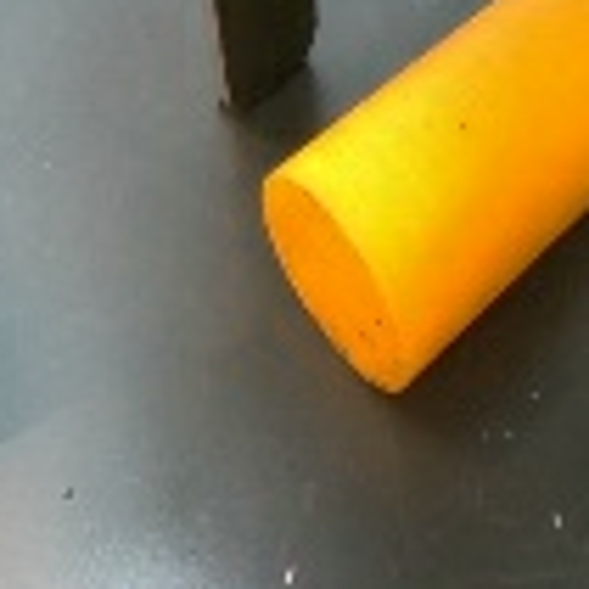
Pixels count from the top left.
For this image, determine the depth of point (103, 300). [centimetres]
Roughly 15.0 centimetres.

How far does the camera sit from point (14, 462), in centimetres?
Close to 13.6 centimetres.

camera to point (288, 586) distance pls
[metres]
I'd say 0.122 metres.

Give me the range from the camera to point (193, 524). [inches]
Estimated at 5.1 inches.

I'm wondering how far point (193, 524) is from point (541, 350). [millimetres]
approx 59 millimetres

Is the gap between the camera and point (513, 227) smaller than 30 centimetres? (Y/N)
Y

